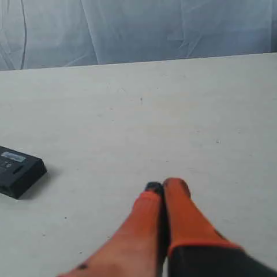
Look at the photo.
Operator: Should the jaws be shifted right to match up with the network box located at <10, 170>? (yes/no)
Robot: No.
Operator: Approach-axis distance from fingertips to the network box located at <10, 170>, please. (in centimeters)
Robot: 22.3cm along the approach axis.
